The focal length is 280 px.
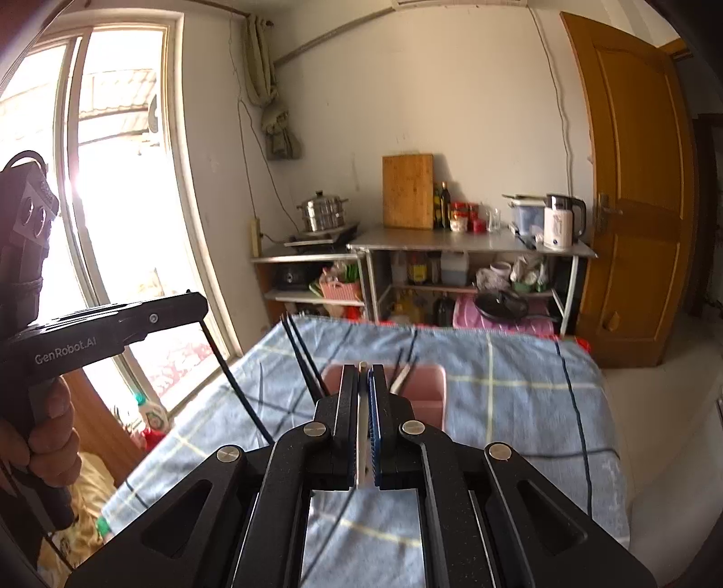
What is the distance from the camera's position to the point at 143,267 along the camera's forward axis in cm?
301.3

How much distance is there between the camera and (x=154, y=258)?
3.074 m

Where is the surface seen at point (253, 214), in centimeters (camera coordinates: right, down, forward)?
(-64.6, -54.5, 154.6)

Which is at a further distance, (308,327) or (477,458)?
(308,327)

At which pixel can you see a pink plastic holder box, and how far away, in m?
(424, 384), 0.331 m

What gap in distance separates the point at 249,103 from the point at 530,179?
174.6 cm

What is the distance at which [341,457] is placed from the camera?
0.232 ft

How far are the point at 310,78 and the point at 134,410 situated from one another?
2.222 m

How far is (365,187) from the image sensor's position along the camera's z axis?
164.2cm

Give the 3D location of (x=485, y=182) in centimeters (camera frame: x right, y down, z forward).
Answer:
(71.0, -68.6, 134.8)

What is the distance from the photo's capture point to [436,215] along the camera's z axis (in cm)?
151.0

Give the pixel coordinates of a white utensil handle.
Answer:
(361, 452)

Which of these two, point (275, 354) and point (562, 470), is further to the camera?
point (275, 354)

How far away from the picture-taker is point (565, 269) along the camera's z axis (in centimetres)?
117.0

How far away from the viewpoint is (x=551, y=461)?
0.904ft

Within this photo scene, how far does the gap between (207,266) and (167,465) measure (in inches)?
49.30

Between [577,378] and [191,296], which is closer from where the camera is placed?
[191,296]

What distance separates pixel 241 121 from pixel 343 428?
1.817m

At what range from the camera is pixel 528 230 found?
118.1 centimetres
